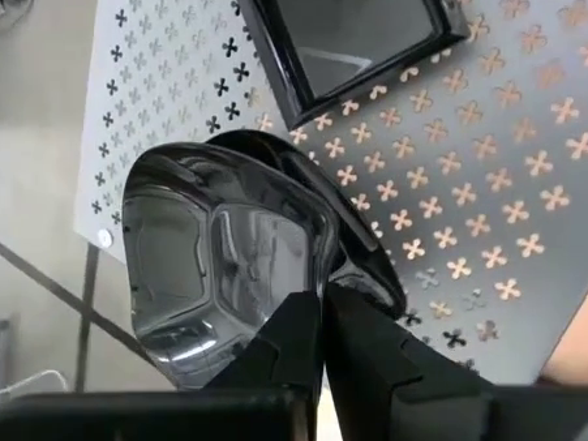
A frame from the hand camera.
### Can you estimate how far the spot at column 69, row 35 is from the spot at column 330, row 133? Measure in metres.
Roughly 1.83 metres.

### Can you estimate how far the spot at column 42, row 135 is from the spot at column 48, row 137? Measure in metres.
Roughly 0.05 metres.

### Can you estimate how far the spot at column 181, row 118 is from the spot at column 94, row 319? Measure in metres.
Roughly 1.91 metres.

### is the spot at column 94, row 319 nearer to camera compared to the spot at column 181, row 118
No.

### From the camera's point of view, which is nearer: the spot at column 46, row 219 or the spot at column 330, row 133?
The spot at column 330, row 133.

